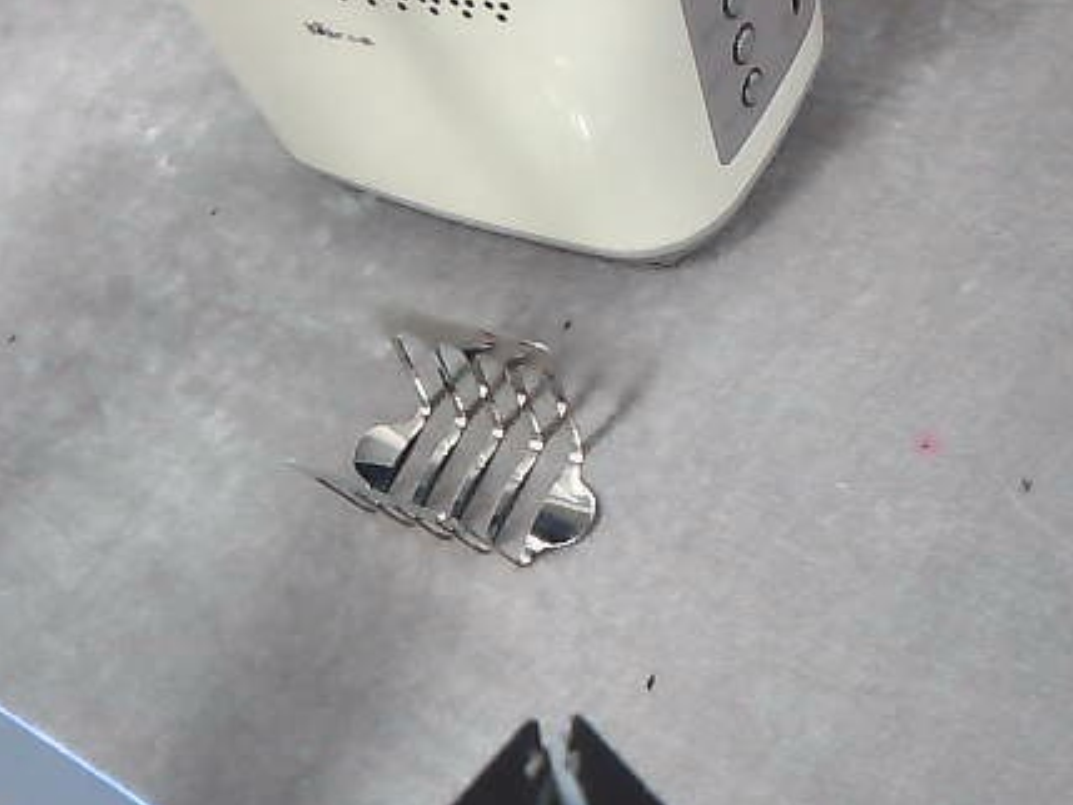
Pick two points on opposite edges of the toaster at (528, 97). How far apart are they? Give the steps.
Real span ~ 23.4 cm
Edges: (251, 97), (801, 97)
Span in pixels = 801 - 251 = 550 px
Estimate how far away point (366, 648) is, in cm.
44.5
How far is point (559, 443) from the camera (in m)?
0.457
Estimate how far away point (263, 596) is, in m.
0.469
